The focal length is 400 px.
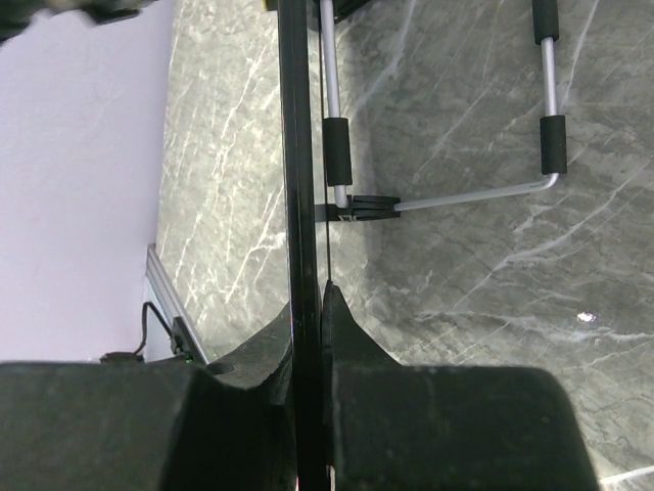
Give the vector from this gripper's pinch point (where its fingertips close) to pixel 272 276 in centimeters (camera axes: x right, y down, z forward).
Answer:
(-5.9, 1.5, 26.0)

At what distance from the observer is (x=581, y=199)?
0.595ft

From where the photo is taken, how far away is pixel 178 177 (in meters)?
0.618

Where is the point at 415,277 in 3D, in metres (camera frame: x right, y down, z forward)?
(0.052, 0.022, 0.262)

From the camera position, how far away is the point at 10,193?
60.3 cm

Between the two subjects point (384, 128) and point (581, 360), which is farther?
point (384, 128)

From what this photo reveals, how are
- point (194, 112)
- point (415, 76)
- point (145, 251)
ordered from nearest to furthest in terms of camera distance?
point (415, 76), point (194, 112), point (145, 251)

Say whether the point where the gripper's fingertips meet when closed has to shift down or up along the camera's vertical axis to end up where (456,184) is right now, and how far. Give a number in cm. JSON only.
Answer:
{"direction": "up", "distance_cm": 5.3}

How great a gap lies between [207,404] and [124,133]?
0.719 m

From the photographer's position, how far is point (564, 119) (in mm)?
181

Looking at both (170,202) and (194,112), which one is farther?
(170,202)

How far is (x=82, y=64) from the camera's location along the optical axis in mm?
568

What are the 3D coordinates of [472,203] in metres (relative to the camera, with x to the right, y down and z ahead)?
(0.077, -0.023, 0.225)

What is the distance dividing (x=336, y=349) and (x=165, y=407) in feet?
0.184

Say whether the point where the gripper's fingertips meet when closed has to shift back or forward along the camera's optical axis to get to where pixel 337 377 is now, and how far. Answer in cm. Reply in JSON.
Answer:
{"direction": "back", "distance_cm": 11.5}

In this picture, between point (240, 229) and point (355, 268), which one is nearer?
point (355, 268)

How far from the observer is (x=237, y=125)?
442 mm

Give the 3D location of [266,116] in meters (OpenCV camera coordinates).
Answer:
(-0.068, -0.125, 0.393)

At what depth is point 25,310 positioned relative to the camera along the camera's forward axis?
70.6 cm

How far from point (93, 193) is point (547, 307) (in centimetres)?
70.6

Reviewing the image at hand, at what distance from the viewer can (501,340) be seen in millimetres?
219

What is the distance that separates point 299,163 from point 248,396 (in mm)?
50

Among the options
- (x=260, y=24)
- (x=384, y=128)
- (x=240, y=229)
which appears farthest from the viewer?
(x=240, y=229)

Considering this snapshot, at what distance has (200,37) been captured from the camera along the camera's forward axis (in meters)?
0.504

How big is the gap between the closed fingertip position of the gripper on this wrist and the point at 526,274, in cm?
11.7

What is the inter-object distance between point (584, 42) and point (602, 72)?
1.6 centimetres

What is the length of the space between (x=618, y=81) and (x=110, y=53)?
25.32 inches
